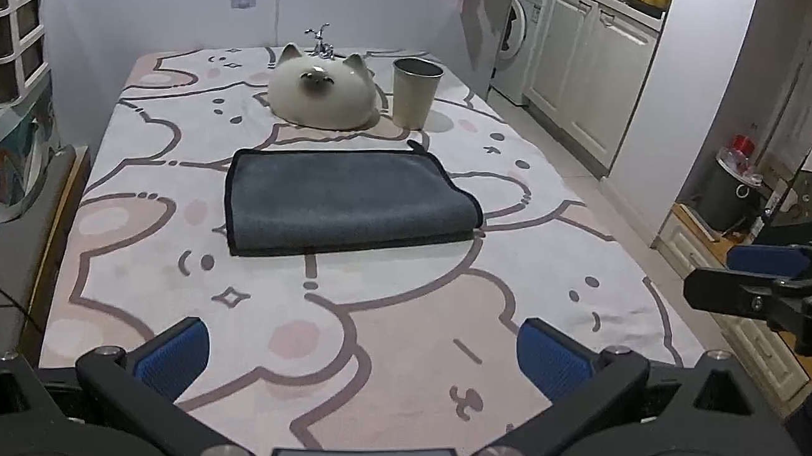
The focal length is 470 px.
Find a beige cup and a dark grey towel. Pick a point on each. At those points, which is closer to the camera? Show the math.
Beige cup: pixel (415, 92), depth: about 72.5 cm
Dark grey towel: pixel (346, 202), depth: about 56.3 cm
Depths: 56.3 < 72.5
Closer: dark grey towel
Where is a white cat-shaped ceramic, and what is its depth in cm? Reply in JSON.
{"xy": [324, 94], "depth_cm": 69.8}
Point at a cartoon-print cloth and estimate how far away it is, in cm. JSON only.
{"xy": [377, 338], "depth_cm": 42.6}
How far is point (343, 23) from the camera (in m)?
1.041
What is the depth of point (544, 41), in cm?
251.0
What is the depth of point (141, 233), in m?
0.494
